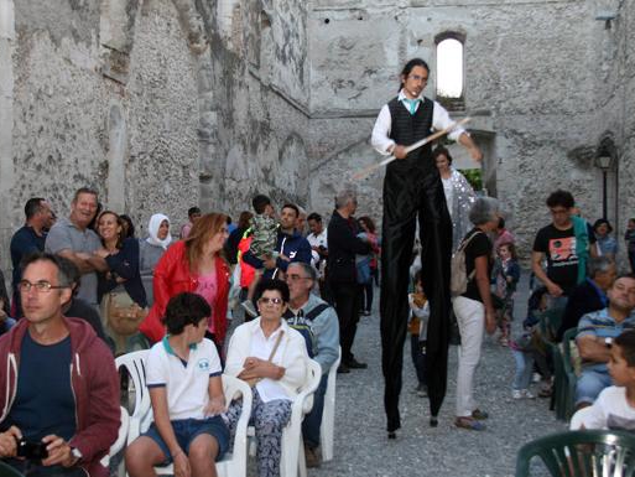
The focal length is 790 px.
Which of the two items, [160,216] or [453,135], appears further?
[160,216]

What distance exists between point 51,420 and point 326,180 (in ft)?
64.1

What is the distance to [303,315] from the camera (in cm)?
494

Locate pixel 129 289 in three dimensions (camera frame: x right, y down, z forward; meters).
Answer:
(-1.37, 0.37, 5.80)

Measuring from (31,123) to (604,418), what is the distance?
23.5 feet

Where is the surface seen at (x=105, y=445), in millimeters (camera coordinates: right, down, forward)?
(-738, 721, 2770)

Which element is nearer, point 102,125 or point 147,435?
point 147,435

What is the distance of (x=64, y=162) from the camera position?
9.31 m

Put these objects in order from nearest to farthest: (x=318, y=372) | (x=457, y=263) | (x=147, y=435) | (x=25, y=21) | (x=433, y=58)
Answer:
(x=147, y=435) → (x=318, y=372) → (x=457, y=263) → (x=25, y=21) → (x=433, y=58)

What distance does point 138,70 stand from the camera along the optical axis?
11.6 meters

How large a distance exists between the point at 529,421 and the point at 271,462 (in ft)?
7.94

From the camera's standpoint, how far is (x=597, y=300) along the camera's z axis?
203 inches

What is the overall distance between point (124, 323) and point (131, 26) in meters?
6.59

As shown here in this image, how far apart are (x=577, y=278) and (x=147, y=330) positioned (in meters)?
3.47

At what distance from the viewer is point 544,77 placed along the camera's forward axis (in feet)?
69.7

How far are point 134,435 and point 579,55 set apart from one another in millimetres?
19852

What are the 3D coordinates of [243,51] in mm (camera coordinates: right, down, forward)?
(-1515, -3818, 16154)

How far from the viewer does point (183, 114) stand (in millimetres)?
13478

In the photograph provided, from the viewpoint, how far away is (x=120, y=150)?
35.9 ft

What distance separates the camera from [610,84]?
1898cm

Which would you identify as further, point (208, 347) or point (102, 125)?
point (102, 125)

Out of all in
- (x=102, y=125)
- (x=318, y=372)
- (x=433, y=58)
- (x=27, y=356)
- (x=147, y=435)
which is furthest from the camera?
(x=433, y=58)

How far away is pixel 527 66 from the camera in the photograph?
21.3 m
